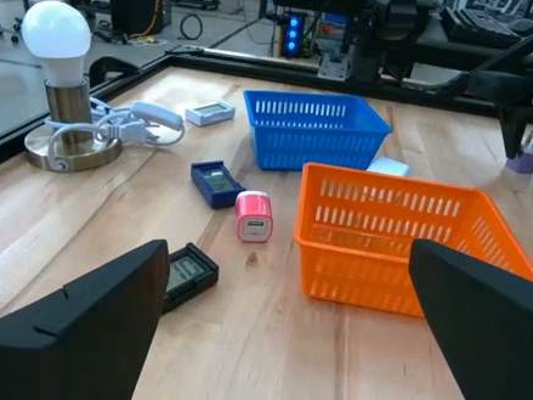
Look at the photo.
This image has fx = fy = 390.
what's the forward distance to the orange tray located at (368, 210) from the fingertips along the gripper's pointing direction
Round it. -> 20 centimetres
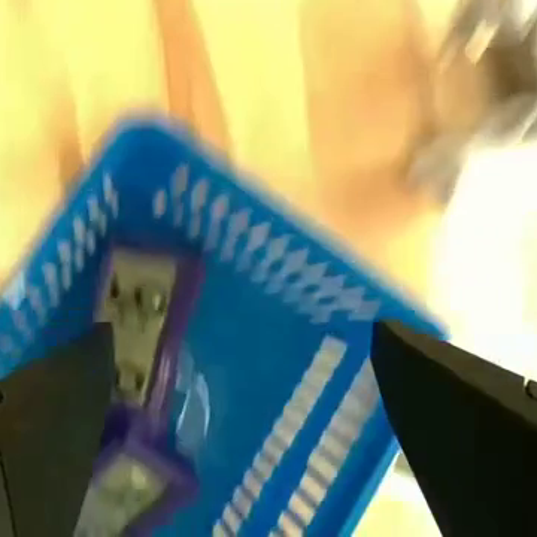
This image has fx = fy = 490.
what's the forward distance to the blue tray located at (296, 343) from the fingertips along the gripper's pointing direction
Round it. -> 7 centimetres
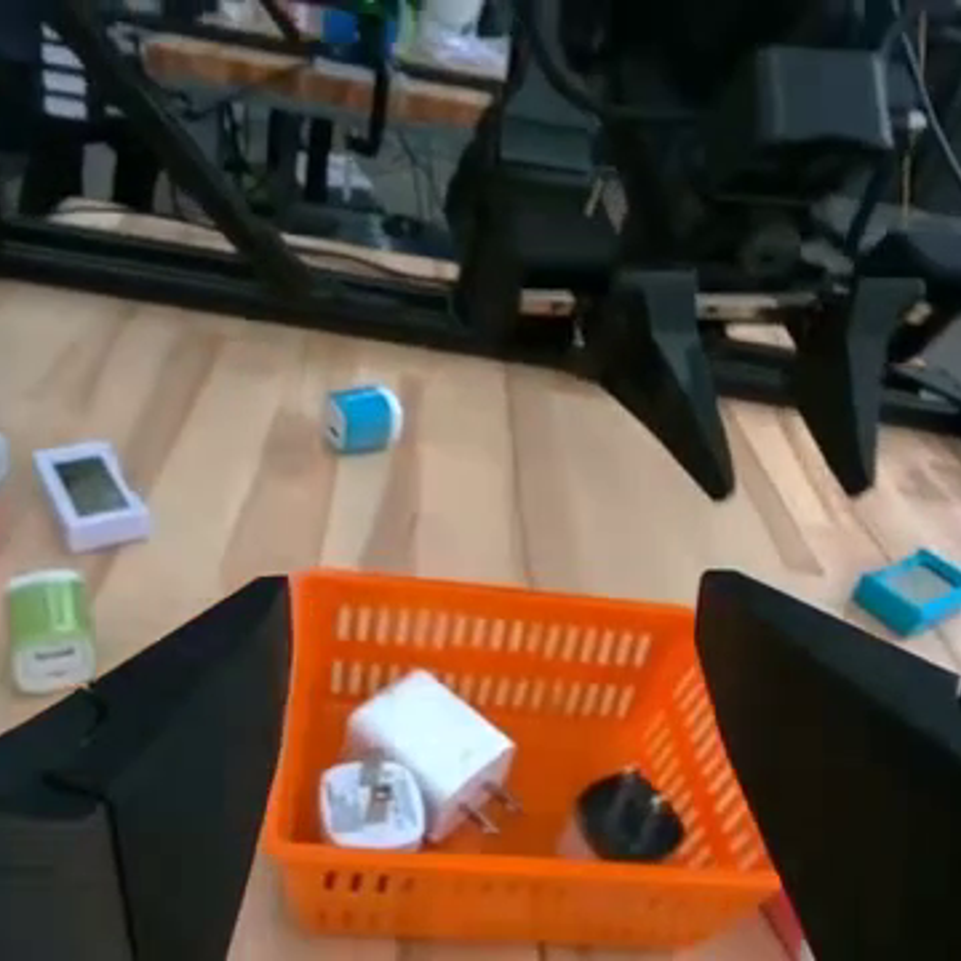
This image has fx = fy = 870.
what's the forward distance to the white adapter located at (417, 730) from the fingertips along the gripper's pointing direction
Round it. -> 15 centimetres
